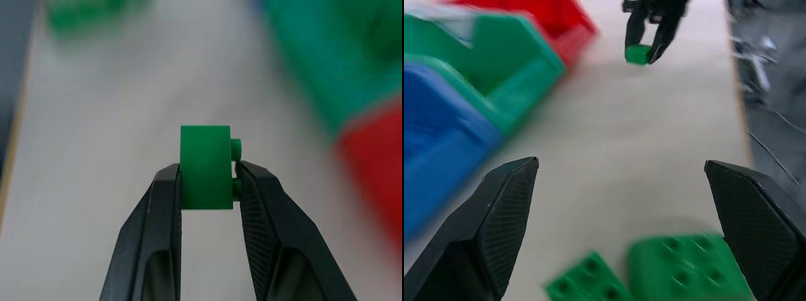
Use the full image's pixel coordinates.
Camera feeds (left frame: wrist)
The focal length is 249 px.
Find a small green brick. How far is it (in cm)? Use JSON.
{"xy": [205, 165], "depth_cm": 9.2}
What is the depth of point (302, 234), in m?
0.060
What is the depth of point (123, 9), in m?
0.230
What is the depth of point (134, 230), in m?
0.064
